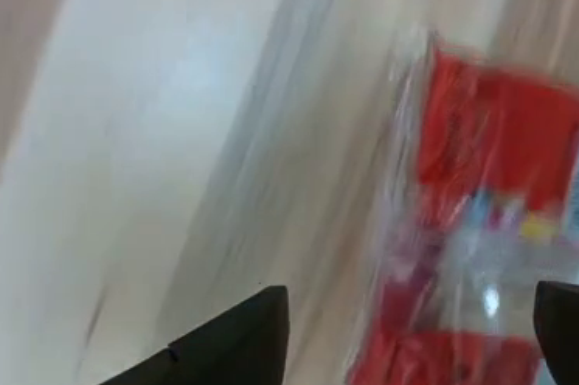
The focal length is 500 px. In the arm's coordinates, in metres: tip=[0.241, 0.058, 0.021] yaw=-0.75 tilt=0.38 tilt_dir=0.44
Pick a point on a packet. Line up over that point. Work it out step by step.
Packet: pixel (485, 185)
Going straight down, the gripper lands at: (395, 297)
Gap right in the picture ≈ 0.022 m
Gap up in the picture ≈ 0.028 m
Picture right, in the arm's axes = (cos(yaw), sin(yaw)) = (cos(-0.75), sin(-0.75)) = (0.732, -0.682)
Picture up, in the arm's axes = (-sin(yaw), cos(yaw)) = (0.682, 0.732)
Move = gap right × picture right + gap up × picture up = 0.022 × (0.732, -0.682) + 0.028 × (0.682, 0.732) = (0.035, 0.005) m
Goal = tip + move = (0.241, 0.058) + (0.035, 0.005) = (0.276, 0.063) m
Distance to move = √(0.035² + 0.005²) = 0.035 m
Lined up before moving (within 0.02 m)? 0.035 ≥ 0.02, so no
